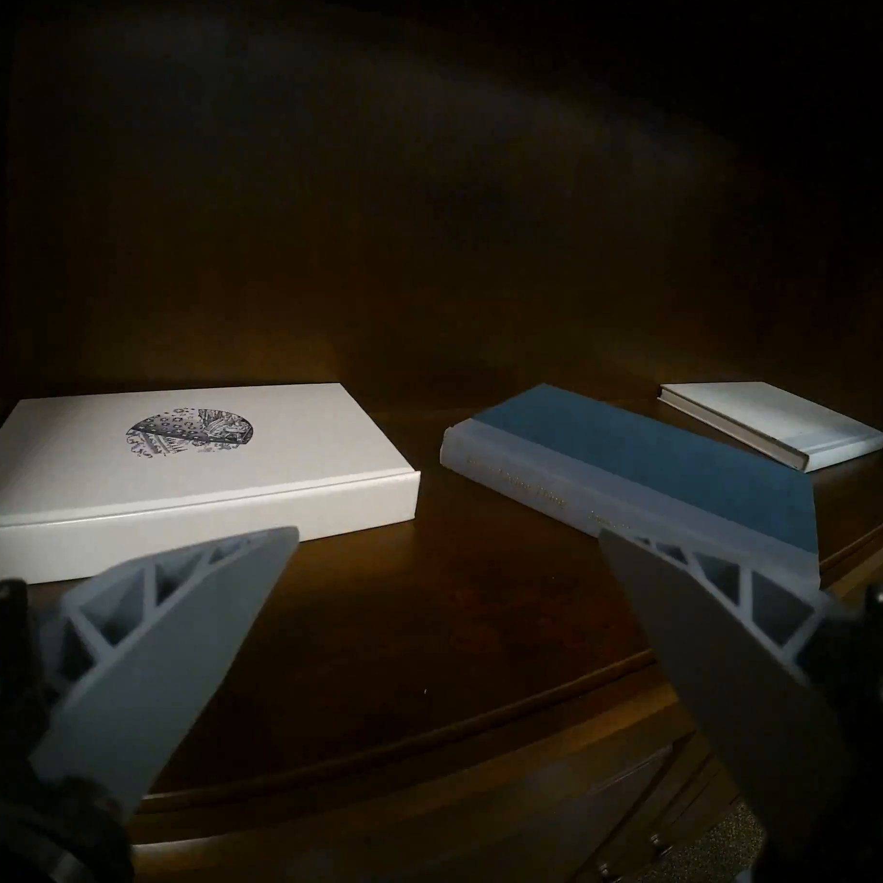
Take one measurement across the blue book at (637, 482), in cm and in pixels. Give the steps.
Physical size ≈ 24.1 cm
Opposite edges: (458, 423), (817, 541)
Size in pixels = √((817 - 458)² + (541 - 423)²) = 378 px
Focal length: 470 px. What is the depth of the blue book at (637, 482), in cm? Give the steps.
Distance from the camera = focal length · physical size / size in pixels = 470 · 24.1 / 378 = 30.0 cm
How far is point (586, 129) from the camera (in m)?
0.396
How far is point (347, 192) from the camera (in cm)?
33.8
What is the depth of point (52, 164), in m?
0.250
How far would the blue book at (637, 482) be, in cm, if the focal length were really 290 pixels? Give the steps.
Distance from the camera = focal length · physical size / size in pixels = 290 · 24.1 / 378 = 18.5 cm
